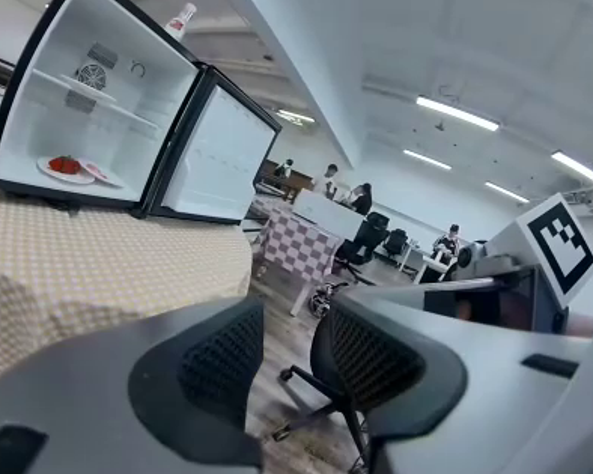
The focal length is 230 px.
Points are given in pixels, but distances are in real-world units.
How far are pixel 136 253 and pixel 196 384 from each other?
0.499 metres

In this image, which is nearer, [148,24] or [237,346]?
[237,346]

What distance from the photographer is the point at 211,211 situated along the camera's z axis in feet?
2.380

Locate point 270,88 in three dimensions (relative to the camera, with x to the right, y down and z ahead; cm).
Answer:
(-60.2, -331.9, 436.1)

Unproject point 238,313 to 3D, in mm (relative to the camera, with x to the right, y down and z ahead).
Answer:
(-23, 31, 91)

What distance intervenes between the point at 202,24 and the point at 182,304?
17.137 feet

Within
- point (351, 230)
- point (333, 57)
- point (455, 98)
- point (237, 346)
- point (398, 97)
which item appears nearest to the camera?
point (237, 346)

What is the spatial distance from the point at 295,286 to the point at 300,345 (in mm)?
930

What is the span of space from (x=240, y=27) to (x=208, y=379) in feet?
15.430

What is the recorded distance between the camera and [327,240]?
5.856ft

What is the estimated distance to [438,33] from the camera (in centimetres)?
191.6

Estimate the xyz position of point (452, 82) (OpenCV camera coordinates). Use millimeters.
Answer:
(2549, -2333, 2656)

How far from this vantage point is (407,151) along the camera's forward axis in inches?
196.74

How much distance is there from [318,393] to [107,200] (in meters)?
1.403

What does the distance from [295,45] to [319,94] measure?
3.032ft

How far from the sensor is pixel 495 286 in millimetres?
121

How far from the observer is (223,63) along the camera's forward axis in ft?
13.149

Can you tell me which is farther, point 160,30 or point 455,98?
point 455,98

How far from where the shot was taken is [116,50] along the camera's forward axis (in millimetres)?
406

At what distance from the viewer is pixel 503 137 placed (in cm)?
323.3

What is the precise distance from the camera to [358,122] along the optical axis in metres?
4.524

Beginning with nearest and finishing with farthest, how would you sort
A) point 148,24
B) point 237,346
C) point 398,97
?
point 237,346
point 148,24
point 398,97

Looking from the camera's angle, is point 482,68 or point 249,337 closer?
point 249,337
